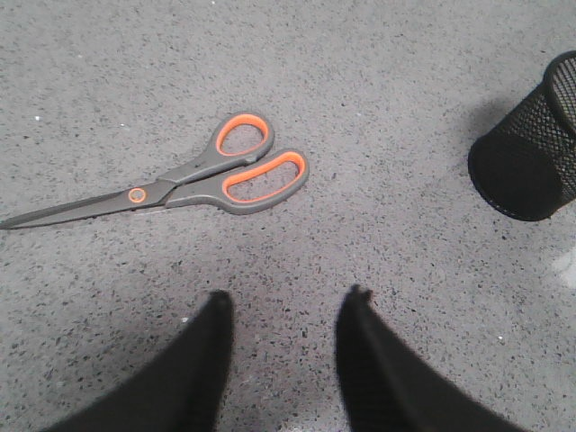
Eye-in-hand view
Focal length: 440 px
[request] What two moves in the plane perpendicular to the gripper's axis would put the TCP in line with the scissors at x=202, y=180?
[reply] 5.6 cm left, then 2.3 cm down.
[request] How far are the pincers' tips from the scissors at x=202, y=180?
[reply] Approximately 20.1 cm.
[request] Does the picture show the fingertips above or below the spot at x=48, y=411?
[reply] Above.
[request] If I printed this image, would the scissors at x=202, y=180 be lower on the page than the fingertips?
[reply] No.
